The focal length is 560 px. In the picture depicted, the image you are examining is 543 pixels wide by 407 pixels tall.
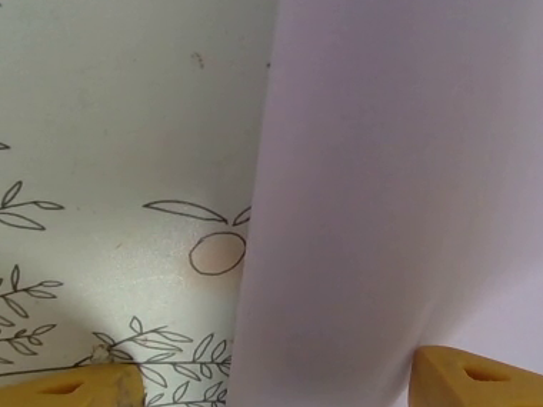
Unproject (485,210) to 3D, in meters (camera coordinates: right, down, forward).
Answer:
(0.034, 0.001, 0.092)

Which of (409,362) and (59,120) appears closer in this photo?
(59,120)

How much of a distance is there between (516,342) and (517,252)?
0.03 metres

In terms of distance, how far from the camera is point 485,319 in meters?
0.11

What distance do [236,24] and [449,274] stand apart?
58 millimetres

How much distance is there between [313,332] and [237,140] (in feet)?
0.13

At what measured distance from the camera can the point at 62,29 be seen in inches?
2.32

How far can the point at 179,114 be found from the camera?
0.07 meters

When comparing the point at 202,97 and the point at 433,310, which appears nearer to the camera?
the point at 202,97

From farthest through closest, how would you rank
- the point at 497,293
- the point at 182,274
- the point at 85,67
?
1. the point at 497,293
2. the point at 182,274
3. the point at 85,67

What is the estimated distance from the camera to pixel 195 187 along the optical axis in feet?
0.25

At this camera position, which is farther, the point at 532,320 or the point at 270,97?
the point at 532,320

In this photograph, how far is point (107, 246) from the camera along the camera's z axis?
0.08 meters

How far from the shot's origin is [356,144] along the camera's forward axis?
0.08 meters

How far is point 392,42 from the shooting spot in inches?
2.78

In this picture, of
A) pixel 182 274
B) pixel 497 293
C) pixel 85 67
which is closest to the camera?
pixel 85 67

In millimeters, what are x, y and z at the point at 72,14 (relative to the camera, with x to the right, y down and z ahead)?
(-21, -20, 58)

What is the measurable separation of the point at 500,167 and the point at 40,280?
2.75 inches

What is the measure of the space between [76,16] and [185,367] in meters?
0.06

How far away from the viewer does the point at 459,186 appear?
8.7 cm

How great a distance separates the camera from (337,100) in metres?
0.07

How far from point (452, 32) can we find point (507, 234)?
0.04 metres

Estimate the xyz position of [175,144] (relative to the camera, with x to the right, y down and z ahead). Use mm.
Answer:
(-12, -7, 71)
